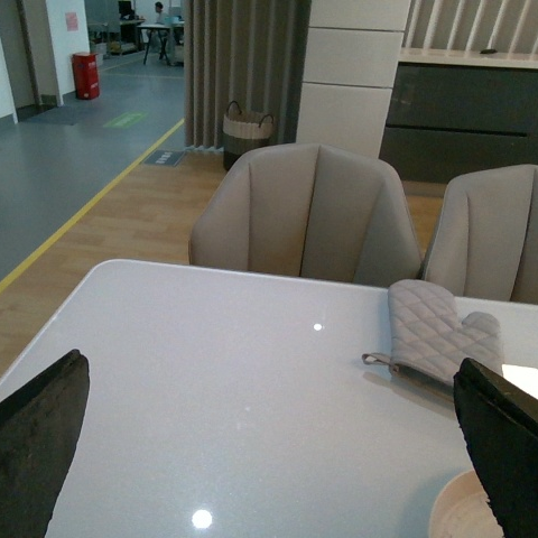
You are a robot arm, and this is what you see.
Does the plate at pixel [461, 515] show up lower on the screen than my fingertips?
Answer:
Yes.
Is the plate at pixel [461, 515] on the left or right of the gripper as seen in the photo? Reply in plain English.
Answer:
It's right for the plate.
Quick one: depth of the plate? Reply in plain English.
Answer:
Estimated at 42.1 cm.
